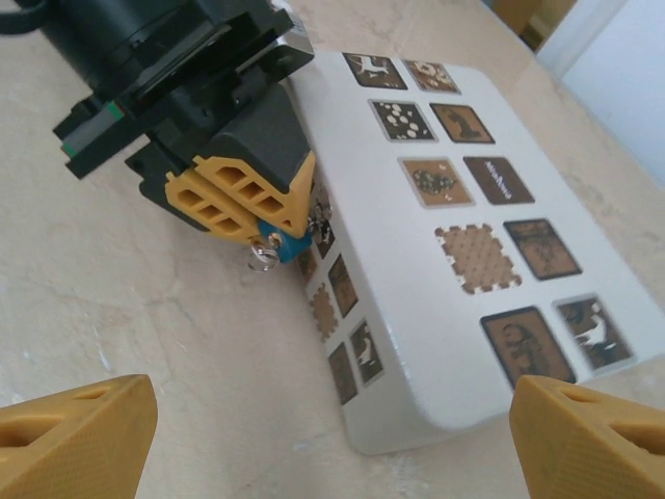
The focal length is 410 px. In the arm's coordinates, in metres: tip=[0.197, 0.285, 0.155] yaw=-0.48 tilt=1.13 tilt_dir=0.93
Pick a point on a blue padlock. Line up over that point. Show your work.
Blue padlock: pixel (281, 241)
Spot straight below the gripper: (244, 474)
Gap right in the image ≈ -0.005 m (as if seen from straight overhead; perspective puts the point's pixel right of the landing spot)
Gap up in the image ≈ 0.091 m
Image right, in the arm's axes = (cos(yaw), sin(yaw)) = (cos(-0.48), sin(-0.48)) = (0.887, -0.462)
Image up, in the arm's axes = (-sin(yaw), cos(yaw)) = (0.462, 0.887)
Move = gap right × image right + gap up × image up = -0.005 × (0.887, -0.462) + 0.091 × (0.462, 0.887) = (0.038, 0.083) m
Target = tip + move = (0.197, 0.285) + (0.038, 0.083) = (0.235, 0.368) m
Distance to move = √(0.038² + 0.083²) = 0.091 m
Lined up already (within 0.02 m)? 0.091 ≥ 0.02, so no
